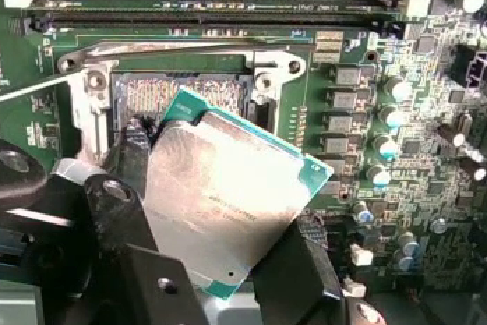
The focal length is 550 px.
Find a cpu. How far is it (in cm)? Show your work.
Location: (226, 197)
Opposite edges: (147, 161), (279, 235)
Size in pixels = sqrt((279 - 147)**2 + (235 - 161)**2) = 151 px
Actual size ~ 3.9 cm
Depth = focal length * actual size / size in pixels = 550 * 3.9 / 151 = 14.2 cm
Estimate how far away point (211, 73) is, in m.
0.231
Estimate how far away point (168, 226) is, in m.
0.142
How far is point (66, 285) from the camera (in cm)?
11.7
